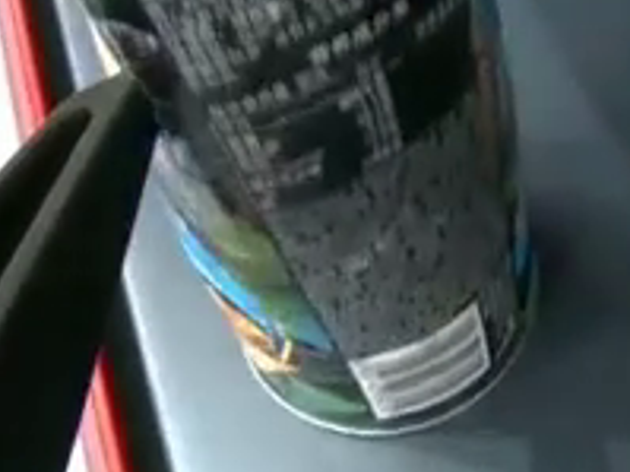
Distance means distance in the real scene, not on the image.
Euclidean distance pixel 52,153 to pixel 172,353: 13 cm.
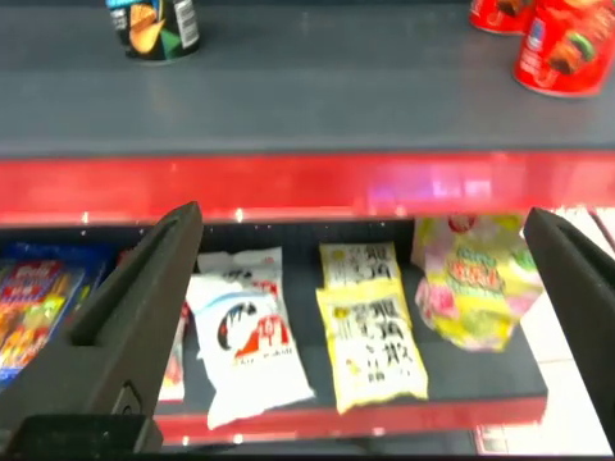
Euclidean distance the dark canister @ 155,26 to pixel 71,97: 9 cm.
